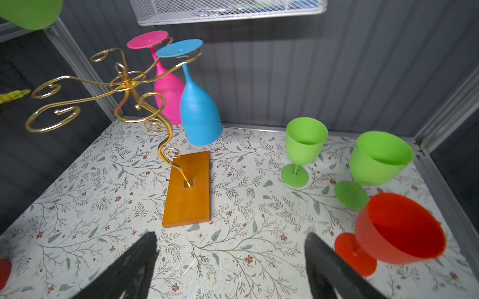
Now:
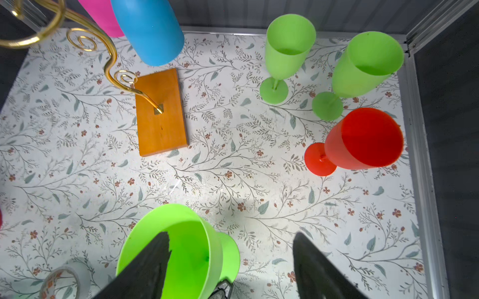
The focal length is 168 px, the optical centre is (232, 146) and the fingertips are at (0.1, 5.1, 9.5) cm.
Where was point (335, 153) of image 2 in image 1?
[370, 242]
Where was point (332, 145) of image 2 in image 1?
[364, 234]
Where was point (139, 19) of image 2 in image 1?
[196, 114]
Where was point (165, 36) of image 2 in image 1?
[210, 126]
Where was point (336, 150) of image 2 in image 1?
[371, 239]
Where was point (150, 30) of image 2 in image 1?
[201, 122]
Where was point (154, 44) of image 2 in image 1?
[202, 131]
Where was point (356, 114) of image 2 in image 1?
[382, 197]
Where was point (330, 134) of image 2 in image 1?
[358, 220]
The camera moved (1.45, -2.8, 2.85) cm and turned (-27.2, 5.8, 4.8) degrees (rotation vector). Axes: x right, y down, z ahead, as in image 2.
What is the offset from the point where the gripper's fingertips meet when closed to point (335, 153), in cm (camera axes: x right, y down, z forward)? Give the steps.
Match in image 1: (370, 242)
Lens distortion: small, but non-square pixels can throw off triangulation
Depth ≈ 26.5 cm
Right of the camera ≈ 16.4 cm
Down from the camera ≈ 0.9 cm
From the fingertips = (right, down, depth) − fingertips = (16.4, 0.9, 26.5) − (0.1, 5.1, 9.5) = (16.3, -4.2, 17.0) cm
Would the fingertips close on that exact spot? no
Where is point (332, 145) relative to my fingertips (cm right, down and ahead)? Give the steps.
Match in image 1: (364, 234)
Lens distortion: small, but non-square pixels can throw off triangulation
Depth ≈ 27.0 cm
Right of the camera = (x − centre x) × depth ÷ focal length = (332 − 232) × 27.0 ÷ 168 = 16.1 cm
Down from the camera = (y − centre y) × depth ÷ focal length = (145 − 146) × 27.0 ÷ 168 = -0.2 cm
From the fingertips = (right, down, depth) − fingertips = (16.1, -0.2, 27.0) − (0.1, 5.1, 9.5) = (16.0, -5.3, 17.5) cm
Would the fingertips close on that exact spot? no
